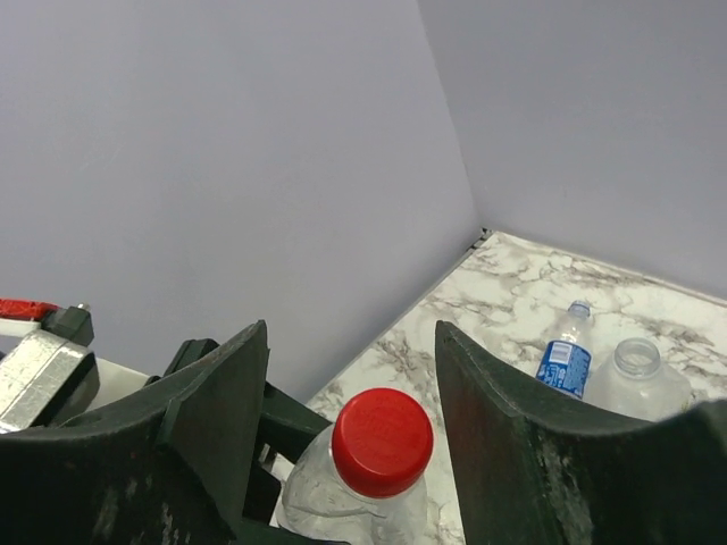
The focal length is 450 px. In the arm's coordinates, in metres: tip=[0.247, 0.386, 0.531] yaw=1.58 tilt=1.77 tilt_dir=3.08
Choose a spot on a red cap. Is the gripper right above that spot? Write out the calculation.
Red cap: pixel (382, 442)
Where the gripper would land: below the picture
Gap right in the picture ≈ 0.005 m
Gap up in the picture ≈ -0.030 m, after correcting for the viewing angle (in raw pixels, the point is above the landing spot)
Picture right, in the arm's axes = (cos(yaw), sin(yaw)) = (cos(1.58), sin(1.58)) = (-0.009, 1.000)
Picture up, in the arm's axes = (-sin(yaw), cos(yaw)) = (-1.000, -0.009)
Move = gap right · picture right + gap up · picture up = 0.005 · (-0.009, 1.000) + (-0.030) · (-1.000, -0.009) = (0.030, 0.005) m
New position = tip + move = (0.247, 0.386) + (0.030, 0.005) = (0.277, 0.391) m
Distance to move = √(0.030² + 0.005²) = 0.030 m
Lined up (within 0.02 m)? 0.030 ≥ 0.02, so no
